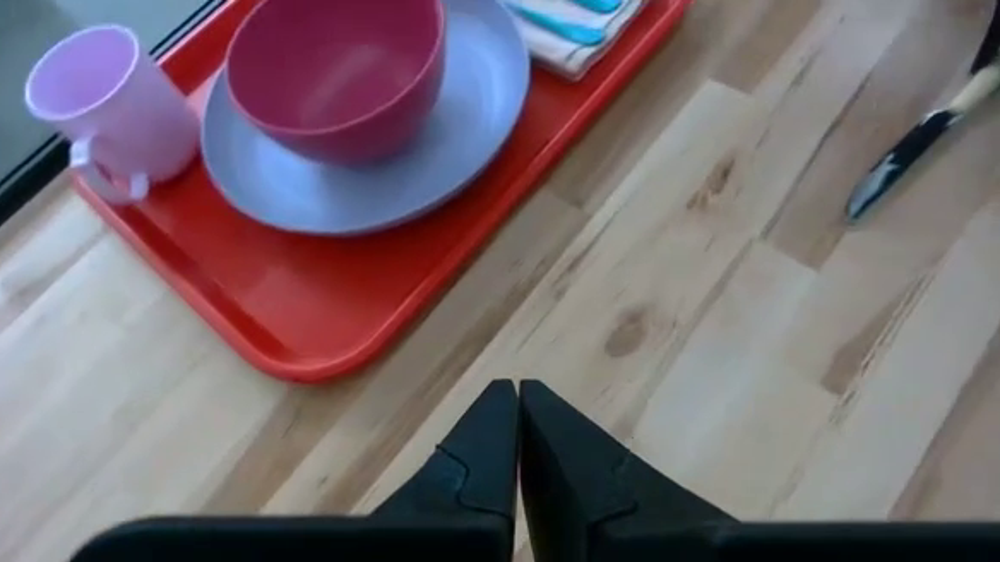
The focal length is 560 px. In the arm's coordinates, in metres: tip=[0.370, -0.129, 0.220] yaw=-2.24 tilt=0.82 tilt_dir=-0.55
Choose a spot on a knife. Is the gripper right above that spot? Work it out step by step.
Knife: pixel (987, 83)
Spot straight below the gripper: (538, 525)
Offset right in the picture ≈ 0.296 m
Offset up in the picture ≈ 0.256 m
Picture right, in the arm's axes = (cos(yaw), sin(yaw)) = (cos(-2.24), sin(-2.24)) = (-0.620, -0.784)
Picture up, in the arm's axes = (-sin(yaw), cos(yaw)) = (0.784, -0.620)
Move = offset right · picture right + offset up · picture up = 0.296 · (-0.620, -0.784) + 0.256 · (0.784, -0.620) = (0.017, -0.391) m
Target = tip + move = (0.370, -0.129) + (0.017, -0.391) = (0.387, -0.520) m
Distance to move = √(0.017² + (-0.391)²) = 0.391 m
Lined up (within 0.02 m)? 0.391 ≥ 0.02, so no
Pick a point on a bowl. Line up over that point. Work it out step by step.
Bowl: pixel (336, 60)
Spot straight below the gripper: (538, 525)
Offset right in the picture ≈ -0.136 m
Offset up in the picture ≈ 0.326 m
Picture right, in the arm's axes = (cos(yaw), sin(yaw)) = (cos(-2.24), sin(-2.24)) = (-0.620, -0.784)
Picture up, in the arm's axes = (-sin(yaw), cos(yaw)) = (0.784, -0.620)
Move = offset right · picture right + offset up · picture up = -0.136 · (-0.620, -0.784) + 0.326 · (0.784, -0.620) = (0.340, -0.095) m
Target = tip + move = (0.370, -0.129) + (0.340, -0.095) = (0.710, -0.224) m
Distance to move = √(0.340² + (-0.095)²) = 0.353 m
Already lined up (within 0.02 m)? 0.353 ≥ 0.02, so no
